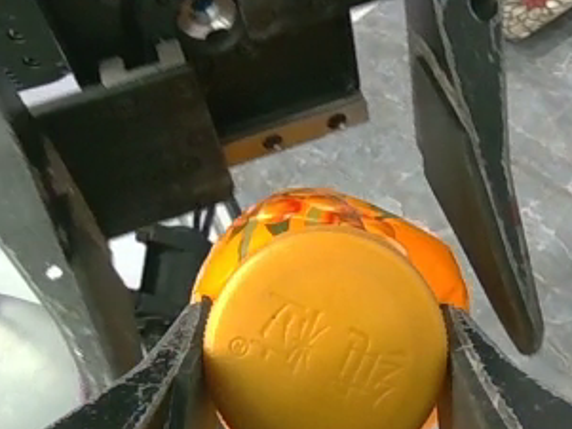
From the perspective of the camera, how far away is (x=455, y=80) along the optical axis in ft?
0.527

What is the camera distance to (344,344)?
0.117 meters

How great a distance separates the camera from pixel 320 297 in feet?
0.385

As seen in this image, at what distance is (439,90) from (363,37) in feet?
1.909

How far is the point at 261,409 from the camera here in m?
0.118

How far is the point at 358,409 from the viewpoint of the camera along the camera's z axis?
0.117 metres

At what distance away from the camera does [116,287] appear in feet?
0.594

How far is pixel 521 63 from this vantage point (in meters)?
0.625

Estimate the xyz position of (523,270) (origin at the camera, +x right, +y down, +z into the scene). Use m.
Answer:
(0.054, 0.013, 0.164)

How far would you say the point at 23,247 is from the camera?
0.157 meters

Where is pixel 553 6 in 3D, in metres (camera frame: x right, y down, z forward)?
(0.230, -0.179, 0.621)

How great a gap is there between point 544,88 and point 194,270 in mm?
322

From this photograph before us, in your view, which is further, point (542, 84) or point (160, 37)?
point (542, 84)

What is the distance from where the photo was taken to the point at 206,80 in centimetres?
20.0

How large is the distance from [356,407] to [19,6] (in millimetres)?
122

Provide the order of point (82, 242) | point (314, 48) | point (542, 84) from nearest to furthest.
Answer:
point (82, 242) → point (314, 48) → point (542, 84)

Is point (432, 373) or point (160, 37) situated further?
point (160, 37)

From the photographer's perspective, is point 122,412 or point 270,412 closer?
point 122,412

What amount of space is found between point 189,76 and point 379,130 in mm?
500

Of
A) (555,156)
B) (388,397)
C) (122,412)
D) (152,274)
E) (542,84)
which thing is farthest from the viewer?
(542,84)

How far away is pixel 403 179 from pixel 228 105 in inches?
17.26

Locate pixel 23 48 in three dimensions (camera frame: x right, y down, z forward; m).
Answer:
(-0.062, -0.040, 0.183)

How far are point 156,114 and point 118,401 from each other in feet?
0.339
